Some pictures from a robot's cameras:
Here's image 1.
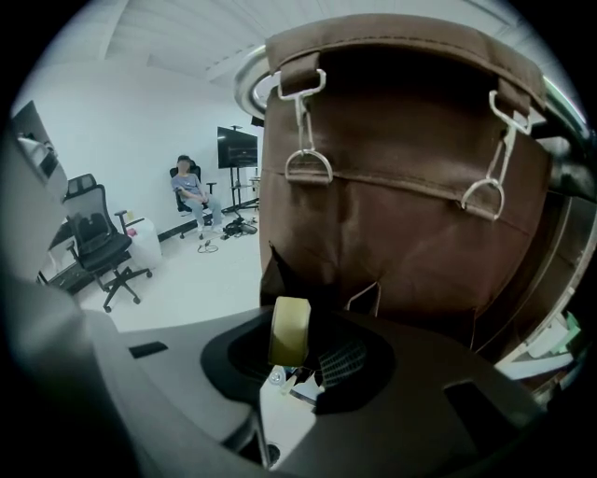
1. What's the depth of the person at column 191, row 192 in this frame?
Approx. 1.884 metres
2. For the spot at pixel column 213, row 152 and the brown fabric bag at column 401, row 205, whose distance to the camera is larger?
The spot at pixel column 213, row 152
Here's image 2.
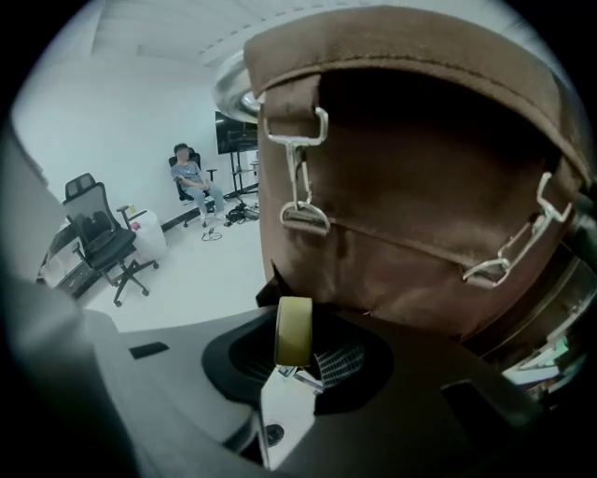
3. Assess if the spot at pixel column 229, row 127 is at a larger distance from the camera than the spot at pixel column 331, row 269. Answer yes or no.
Yes
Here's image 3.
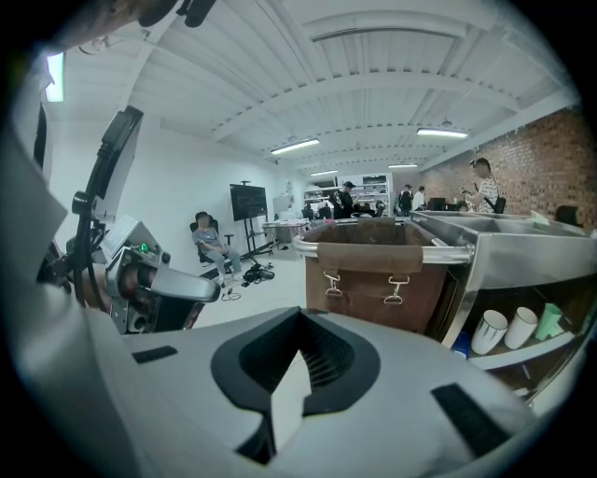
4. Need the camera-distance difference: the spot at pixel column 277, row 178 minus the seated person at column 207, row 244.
Approx. 2.216 metres
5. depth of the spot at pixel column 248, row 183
Approx. 3.421 metres
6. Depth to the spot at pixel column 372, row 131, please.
Approx. 2.621 metres
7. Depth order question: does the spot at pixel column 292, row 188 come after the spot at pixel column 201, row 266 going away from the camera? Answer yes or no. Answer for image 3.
Yes
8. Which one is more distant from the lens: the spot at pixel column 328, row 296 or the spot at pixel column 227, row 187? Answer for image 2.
The spot at pixel column 227, row 187
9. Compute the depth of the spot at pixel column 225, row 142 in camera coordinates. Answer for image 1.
Approx. 2.362 metres
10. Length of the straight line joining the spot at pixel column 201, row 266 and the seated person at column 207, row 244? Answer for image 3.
Approx. 0.581 metres
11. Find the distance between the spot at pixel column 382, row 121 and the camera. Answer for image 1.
Approx. 0.061 metres
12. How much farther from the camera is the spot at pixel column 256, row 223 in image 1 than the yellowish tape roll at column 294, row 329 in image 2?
2.503 metres
